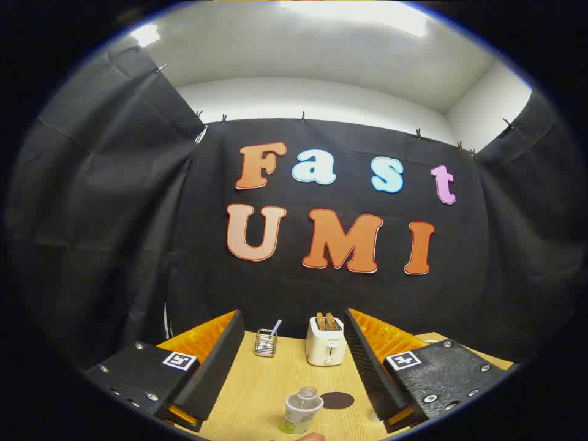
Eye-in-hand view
**does the white toaster exceed 100cm in distance from the camera
(Y/N)**
N

**Straight-line distance, the surface at (392, 178) to the surface at (175, 231)? (Unit: cm)**
Around 115.0cm

**Which of the surface at (218, 153) and the surface at (362, 238) is at the front, depth-wise?**
The surface at (362, 238)

